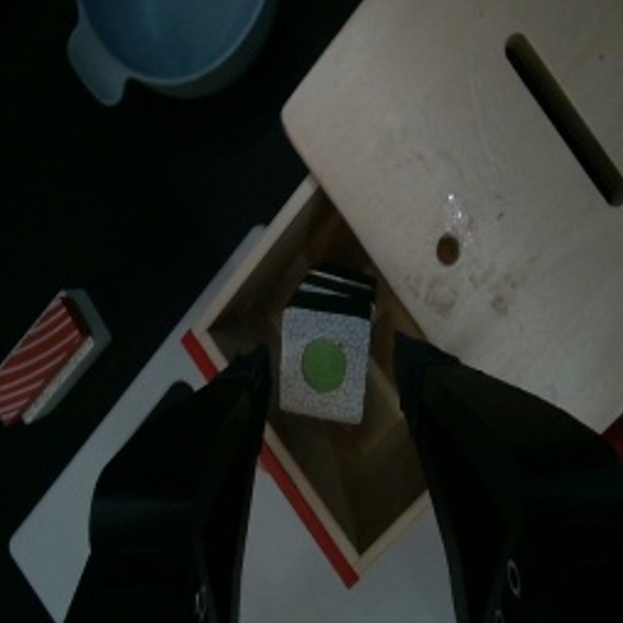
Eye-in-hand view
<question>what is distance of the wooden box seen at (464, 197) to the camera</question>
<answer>0.154 metres.</answer>
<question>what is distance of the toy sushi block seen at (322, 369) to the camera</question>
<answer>0.171 metres.</answer>
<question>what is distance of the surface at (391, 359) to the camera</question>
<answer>0.260 metres.</answer>
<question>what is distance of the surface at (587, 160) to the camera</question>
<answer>0.150 metres.</answer>
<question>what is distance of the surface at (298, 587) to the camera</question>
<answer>0.282 metres.</answer>
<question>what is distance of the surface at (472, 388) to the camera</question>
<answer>0.097 metres.</answer>
